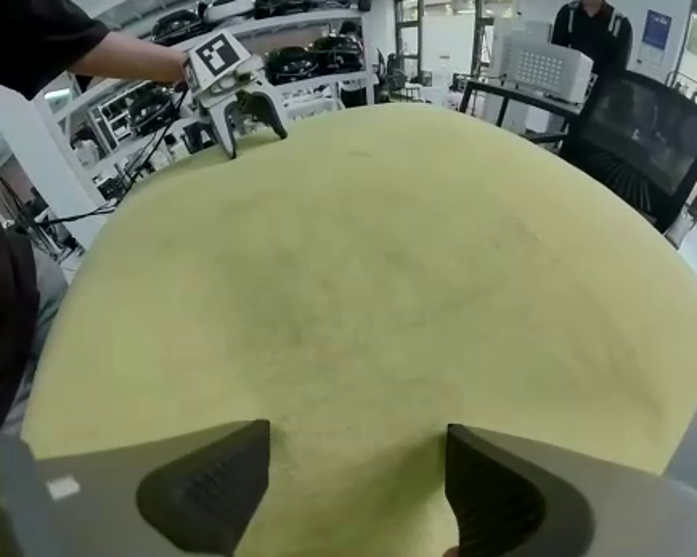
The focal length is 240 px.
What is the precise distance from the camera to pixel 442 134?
34.0cm

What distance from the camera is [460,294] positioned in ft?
0.462

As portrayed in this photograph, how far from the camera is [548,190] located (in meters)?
0.212

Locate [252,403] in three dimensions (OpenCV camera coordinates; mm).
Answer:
(-51, 64, 112)

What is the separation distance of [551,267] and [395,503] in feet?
0.587

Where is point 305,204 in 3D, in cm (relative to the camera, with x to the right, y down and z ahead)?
(-4.0, -7.1, 22.9)

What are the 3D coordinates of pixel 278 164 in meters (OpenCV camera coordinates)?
(-0.094, -0.154, 0.313)

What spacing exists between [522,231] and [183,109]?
1764 mm

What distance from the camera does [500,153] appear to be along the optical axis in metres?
0.279

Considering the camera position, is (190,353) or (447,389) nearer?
(447,389)

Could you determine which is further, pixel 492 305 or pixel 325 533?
pixel 492 305

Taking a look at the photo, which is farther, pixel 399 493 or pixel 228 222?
pixel 228 222

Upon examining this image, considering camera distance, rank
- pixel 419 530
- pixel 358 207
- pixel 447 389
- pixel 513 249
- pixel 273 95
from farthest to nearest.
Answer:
pixel 273 95 → pixel 358 207 → pixel 513 249 → pixel 447 389 → pixel 419 530

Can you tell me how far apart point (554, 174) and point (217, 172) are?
1.514ft

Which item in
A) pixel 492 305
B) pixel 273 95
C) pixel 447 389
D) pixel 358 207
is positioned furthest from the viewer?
pixel 273 95

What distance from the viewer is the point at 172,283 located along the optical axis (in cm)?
18.3

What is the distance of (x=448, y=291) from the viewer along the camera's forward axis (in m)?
0.143

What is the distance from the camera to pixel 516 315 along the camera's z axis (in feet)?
0.411

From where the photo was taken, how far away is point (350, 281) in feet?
0.519

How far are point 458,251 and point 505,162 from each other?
0.630ft

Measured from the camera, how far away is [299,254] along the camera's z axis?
0.597 ft

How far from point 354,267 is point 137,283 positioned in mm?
206
